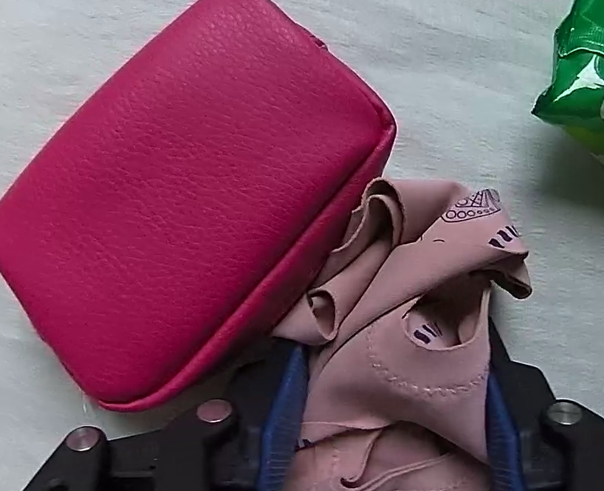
- the magenta pouch located at column 183, row 225 observed depth (centimetres): 8.0
- camera depth of the crumpled pink cloth located at column 412, row 365 (centimetres): 8.7
